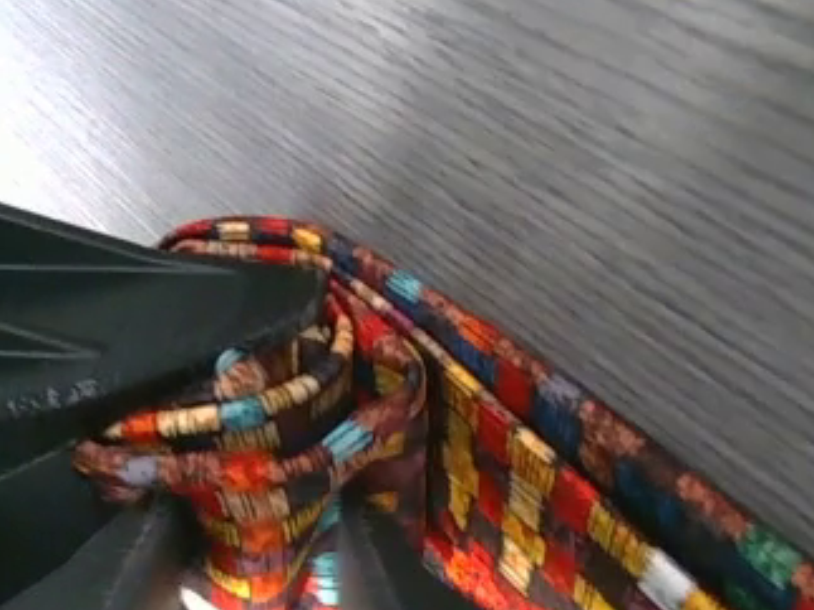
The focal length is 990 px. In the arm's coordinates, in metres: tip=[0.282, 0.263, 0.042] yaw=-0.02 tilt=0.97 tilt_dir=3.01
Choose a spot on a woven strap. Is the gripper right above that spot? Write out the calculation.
Woven strap: pixel (543, 505)
Where the gripper would land: (414, 425)
Offset right in the picture: about 0.031 m
Offset up in the picture: about 0.016 m, ignoring height (the point only appears below the landing spot because of the viewpoint)
Picture right, in the arm's axes = (cos(yaw), sin(yaw)) = (cos(-0.02), sin(-0.02)) = (1.000, -0.020)
Picture up, in the arm's axes = (-sin(yaw), cos(yaw)) = (0.020, 1.000)
Move = offset right * picture right + offset up * picture up = 0.031 * (1.000, -0.020) + 0.016 * (0.020, 1.000) = (0.031, 0.015) m
Target = tip + move = (0.282, 0.263) + (0.031, 0.015) = (0.313, 0.278) m
Length of the move = sqrt(0.031^2 + 0.015^2) = 0.034 m
Lined up (within 0.02 m)? 0.034 >= 0.02, so no
